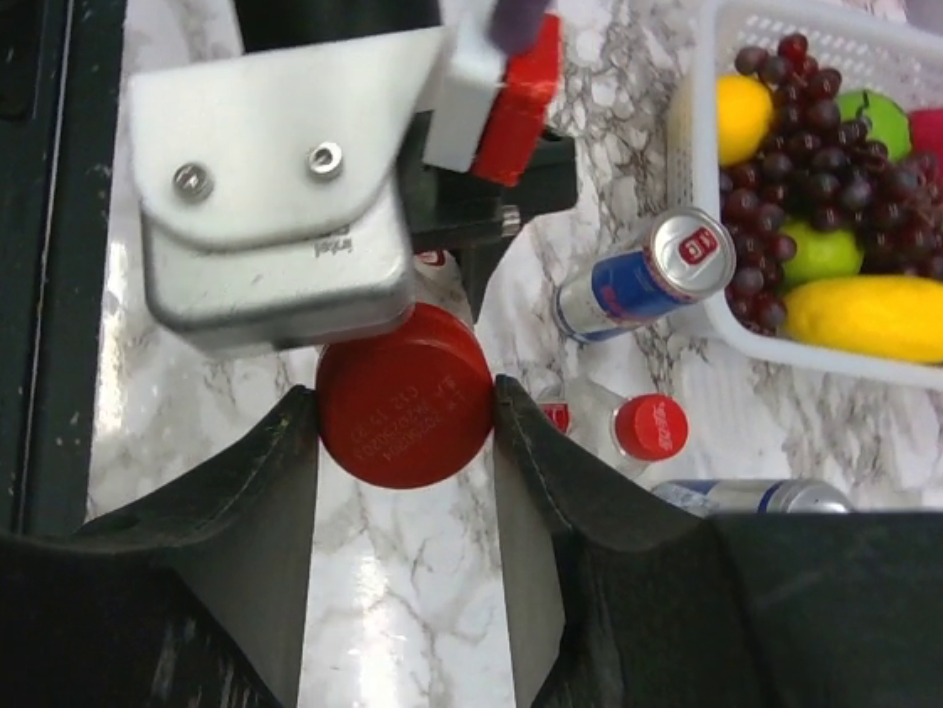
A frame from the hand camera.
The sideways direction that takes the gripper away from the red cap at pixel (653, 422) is left.
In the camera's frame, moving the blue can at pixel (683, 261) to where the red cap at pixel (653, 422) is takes 35 millimeters left, 76 millimeters down and 56 millimeters back.
